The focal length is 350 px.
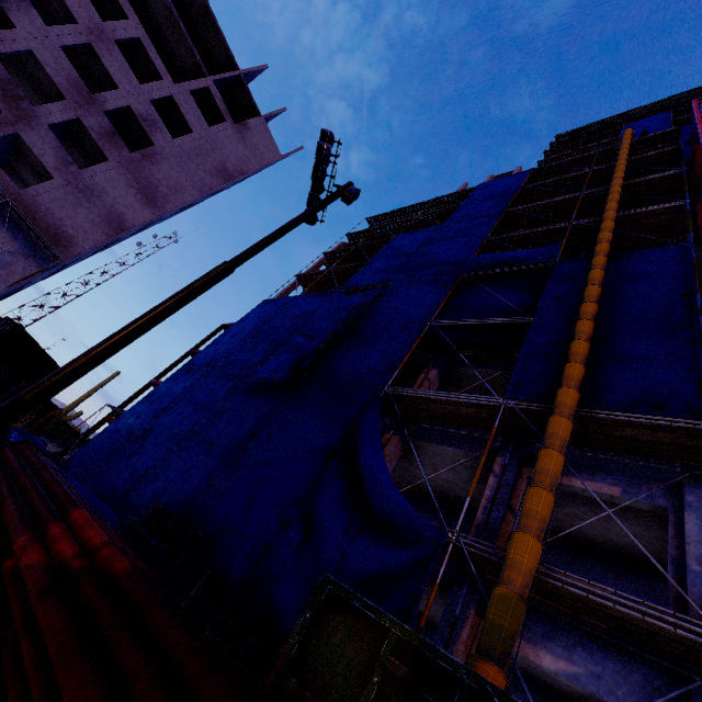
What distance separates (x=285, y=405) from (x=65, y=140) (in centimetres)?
3164

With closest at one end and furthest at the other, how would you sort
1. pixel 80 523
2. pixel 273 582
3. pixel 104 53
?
1. pixel 80 523
2. pixel 273 582
3. pixel 104 53

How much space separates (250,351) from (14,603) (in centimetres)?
1814

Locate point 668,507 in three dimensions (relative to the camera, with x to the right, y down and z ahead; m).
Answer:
(7.05, 3.47, 7.80)

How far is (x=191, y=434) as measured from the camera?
594 inches

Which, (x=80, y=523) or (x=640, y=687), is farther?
(x=640, y=687)

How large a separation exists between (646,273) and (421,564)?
11526 mm

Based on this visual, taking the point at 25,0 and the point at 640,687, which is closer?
the point at 640,687

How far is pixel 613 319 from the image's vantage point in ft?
34.1

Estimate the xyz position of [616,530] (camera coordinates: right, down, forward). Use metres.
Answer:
(7.48, 5.05, 9.88)

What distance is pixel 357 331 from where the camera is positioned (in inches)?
650

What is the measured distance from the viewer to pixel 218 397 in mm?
16891

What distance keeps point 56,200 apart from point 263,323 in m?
16.6

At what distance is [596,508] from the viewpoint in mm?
9758

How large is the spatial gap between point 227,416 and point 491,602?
12.5 m

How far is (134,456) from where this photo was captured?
614 inches

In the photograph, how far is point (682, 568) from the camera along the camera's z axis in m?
6.91

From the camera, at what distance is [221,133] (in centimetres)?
3269

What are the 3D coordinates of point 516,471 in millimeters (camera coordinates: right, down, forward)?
(4600, 3347, 9781)

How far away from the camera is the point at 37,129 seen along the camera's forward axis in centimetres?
2305

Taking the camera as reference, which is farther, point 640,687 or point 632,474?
point 632,474

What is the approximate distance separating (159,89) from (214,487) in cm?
3284

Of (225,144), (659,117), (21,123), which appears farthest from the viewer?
(659,117)
